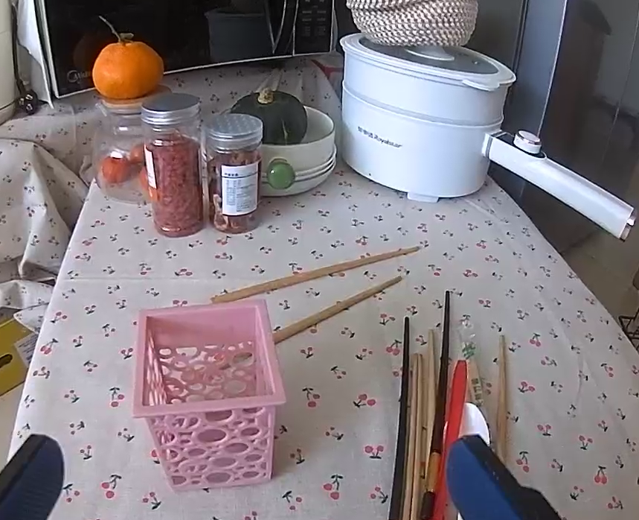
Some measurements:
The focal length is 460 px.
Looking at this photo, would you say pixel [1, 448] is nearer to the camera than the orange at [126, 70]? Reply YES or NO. NO
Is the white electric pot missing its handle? No, it has one.
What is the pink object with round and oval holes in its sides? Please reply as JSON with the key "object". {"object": "plastic basket"}
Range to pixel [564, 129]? About 69.9 cm
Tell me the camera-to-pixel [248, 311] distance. About 25.7 cm
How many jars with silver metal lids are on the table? Two
